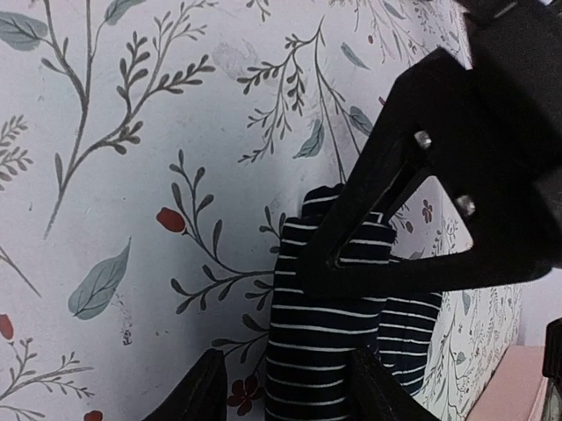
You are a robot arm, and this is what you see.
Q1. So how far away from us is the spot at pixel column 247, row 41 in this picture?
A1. ~122 mm

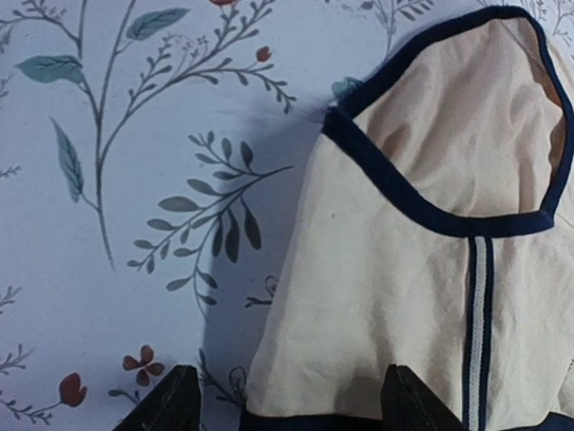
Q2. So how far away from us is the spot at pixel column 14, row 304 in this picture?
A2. ~88 mm

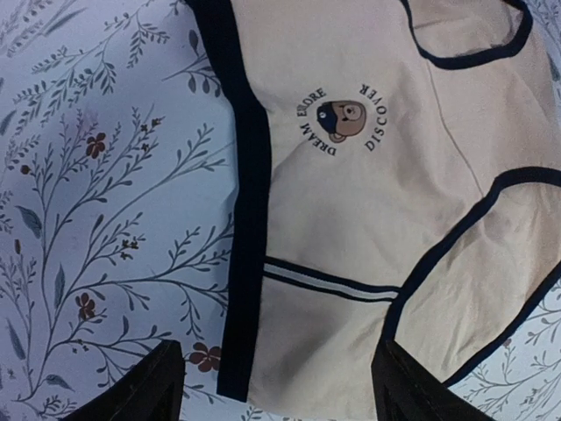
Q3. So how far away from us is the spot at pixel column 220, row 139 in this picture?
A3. ~136 mm

